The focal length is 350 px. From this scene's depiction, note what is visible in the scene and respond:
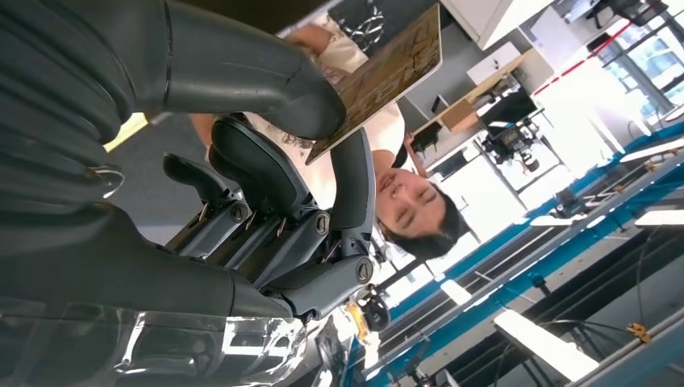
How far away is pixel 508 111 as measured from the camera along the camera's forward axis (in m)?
2.769

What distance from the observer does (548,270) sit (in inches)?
150.00

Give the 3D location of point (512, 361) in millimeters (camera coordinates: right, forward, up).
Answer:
(1423, 2862, -1360)

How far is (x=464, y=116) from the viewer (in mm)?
2503

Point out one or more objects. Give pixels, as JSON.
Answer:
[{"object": "card", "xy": [388, 73]}]

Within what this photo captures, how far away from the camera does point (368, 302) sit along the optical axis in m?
2.100

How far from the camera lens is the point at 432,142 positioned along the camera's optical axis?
2664 mm

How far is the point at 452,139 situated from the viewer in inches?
106.53

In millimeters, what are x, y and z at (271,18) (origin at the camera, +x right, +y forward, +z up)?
(-51, 254, 132)

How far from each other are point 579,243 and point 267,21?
4493 millimetres

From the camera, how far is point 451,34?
2970 mm

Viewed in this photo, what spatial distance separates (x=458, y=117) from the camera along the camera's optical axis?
251.6 cm
